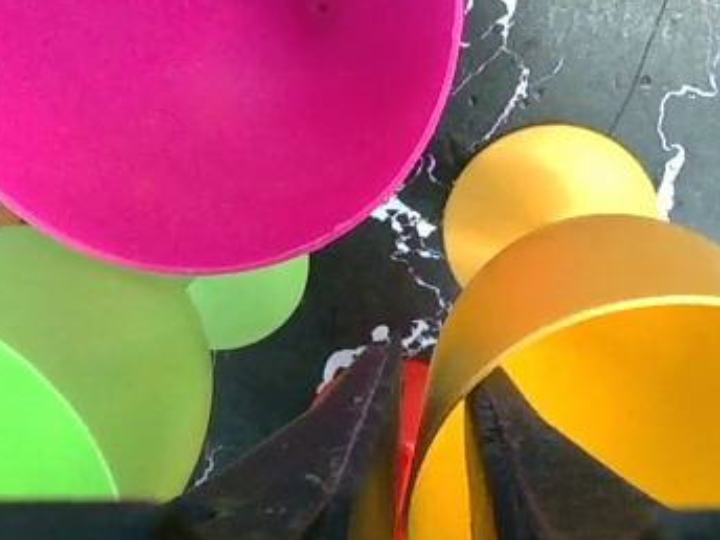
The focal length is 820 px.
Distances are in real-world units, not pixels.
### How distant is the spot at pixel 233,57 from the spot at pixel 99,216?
73 mm

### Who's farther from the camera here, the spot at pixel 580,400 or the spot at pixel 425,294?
the spot at pixel 425,294

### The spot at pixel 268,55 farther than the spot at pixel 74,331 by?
52 mm

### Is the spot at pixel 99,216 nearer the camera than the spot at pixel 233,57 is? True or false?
true

